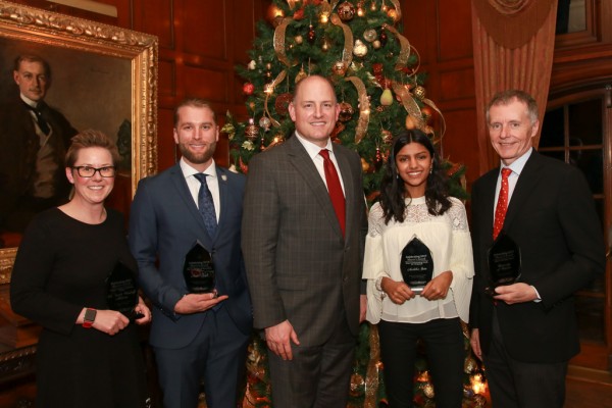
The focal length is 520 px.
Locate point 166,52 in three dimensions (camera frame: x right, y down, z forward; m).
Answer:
(-1.37, -1.49, 5.07)

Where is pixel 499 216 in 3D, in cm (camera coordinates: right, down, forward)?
(86, 6, 230)

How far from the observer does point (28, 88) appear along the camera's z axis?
357 cm

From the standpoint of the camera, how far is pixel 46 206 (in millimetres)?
3654

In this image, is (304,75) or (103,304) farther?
(304,75)

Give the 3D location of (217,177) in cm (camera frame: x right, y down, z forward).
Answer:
(-44, -13, 259)

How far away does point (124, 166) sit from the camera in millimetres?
4281

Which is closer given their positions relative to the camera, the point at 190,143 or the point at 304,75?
the point at 190,143

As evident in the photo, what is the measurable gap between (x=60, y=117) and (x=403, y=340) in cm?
288

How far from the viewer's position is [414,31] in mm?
5738

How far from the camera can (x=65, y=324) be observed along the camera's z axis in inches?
78.9

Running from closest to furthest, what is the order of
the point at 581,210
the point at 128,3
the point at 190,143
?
the point at 581,210 → the point at 190,143 → the point at 128,3

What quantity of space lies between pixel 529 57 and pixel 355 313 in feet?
9.71

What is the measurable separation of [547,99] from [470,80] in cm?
99

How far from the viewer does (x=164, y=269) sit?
2445 millimetres

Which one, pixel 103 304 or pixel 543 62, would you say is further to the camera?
pixel 543 62

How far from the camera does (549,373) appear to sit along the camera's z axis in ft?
7.03

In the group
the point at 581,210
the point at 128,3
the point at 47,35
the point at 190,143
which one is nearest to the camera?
the point at 581,210

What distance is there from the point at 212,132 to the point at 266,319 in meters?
0.95

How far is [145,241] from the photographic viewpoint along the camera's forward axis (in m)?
2.40

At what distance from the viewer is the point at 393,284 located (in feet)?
8.07

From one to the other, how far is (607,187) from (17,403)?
15.8 ft

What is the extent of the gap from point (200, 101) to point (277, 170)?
0.56 meters
